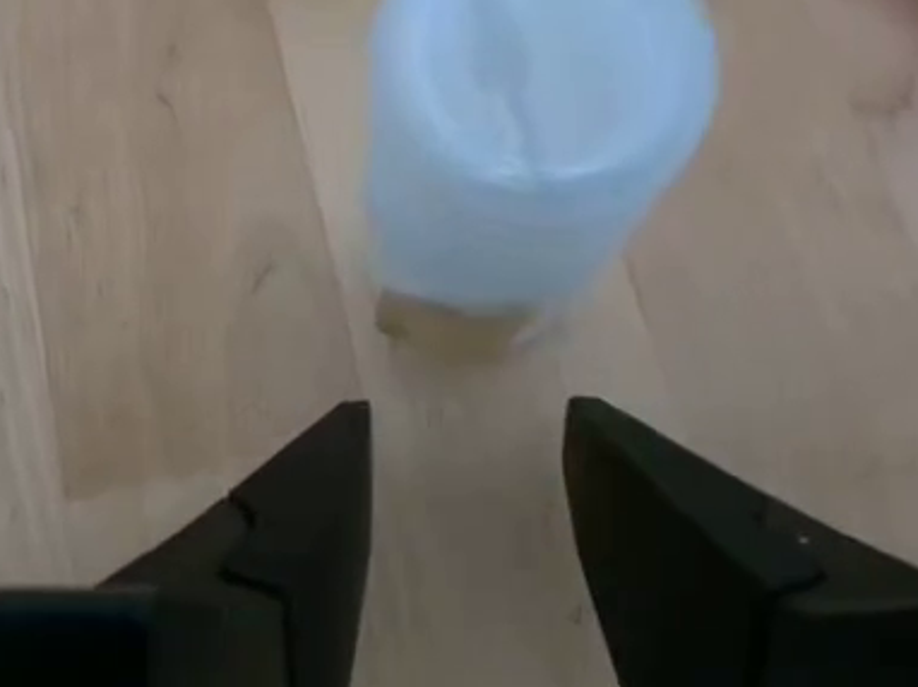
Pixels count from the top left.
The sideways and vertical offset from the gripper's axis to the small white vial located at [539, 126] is 0.3 centimeters right and 4.6 centimeters up.
